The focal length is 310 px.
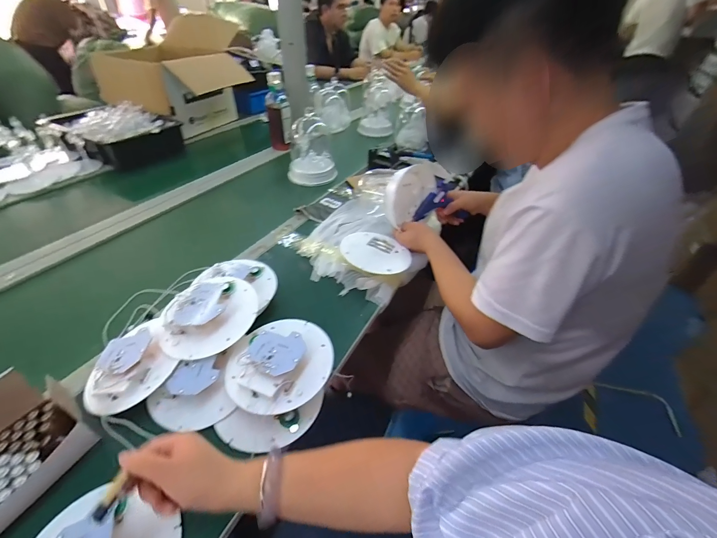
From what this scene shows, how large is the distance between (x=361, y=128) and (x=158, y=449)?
1.248m

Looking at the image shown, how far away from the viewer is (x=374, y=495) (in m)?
0.320

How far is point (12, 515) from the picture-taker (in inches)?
12.80

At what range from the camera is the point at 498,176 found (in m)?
1.230

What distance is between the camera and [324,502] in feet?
1.038

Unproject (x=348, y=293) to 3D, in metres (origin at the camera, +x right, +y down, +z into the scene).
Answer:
(-0.020, 0.048, 0.608)

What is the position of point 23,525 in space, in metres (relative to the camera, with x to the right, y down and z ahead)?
(-0.365, 0.279, 0.342)

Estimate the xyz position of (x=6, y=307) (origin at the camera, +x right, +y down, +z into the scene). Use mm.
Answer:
(-727, 80, 650)

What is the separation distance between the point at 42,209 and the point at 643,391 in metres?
2.147

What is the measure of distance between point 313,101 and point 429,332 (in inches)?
36.86

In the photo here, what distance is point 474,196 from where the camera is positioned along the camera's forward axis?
2.293ft

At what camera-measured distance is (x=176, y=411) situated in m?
0.426

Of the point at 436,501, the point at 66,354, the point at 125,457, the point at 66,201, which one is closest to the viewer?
the point at 436,501

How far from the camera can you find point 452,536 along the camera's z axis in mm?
221

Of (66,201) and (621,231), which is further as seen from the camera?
(66,201)

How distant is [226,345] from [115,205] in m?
0.887

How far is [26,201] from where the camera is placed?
86.2 cm

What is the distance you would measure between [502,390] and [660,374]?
1099mm

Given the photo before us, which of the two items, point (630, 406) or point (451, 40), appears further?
point (630, 406)

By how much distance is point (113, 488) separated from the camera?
0.951 ft

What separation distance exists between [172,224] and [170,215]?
28 millimetres

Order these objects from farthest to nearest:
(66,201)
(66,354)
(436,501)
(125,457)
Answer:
(66,201) → (66,354) → (125,457) → (436,501)

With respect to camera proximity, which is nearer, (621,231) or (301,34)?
(621,231)
